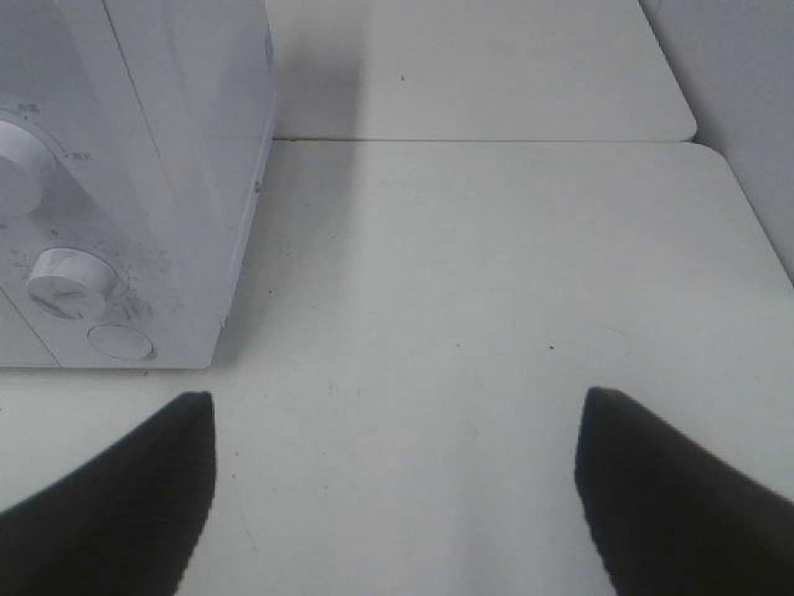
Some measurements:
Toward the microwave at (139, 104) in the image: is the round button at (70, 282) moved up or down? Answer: up
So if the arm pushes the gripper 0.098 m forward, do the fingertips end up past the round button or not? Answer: No.
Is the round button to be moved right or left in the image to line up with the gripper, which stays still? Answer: right
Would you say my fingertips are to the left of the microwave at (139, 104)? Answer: No.
